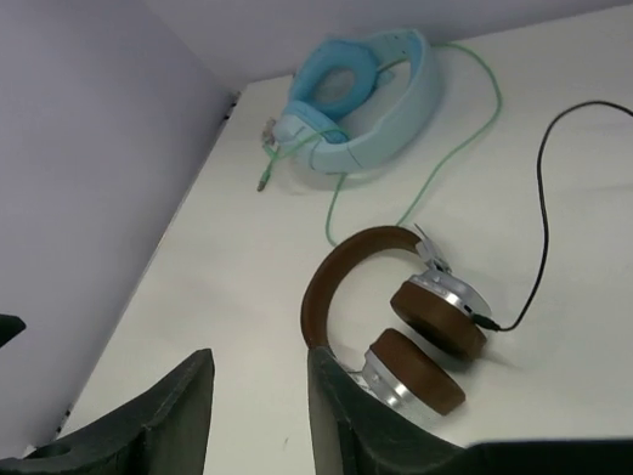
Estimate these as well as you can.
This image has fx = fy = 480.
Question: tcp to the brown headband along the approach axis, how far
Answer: 27.4 centimetres

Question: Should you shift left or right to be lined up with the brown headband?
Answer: right

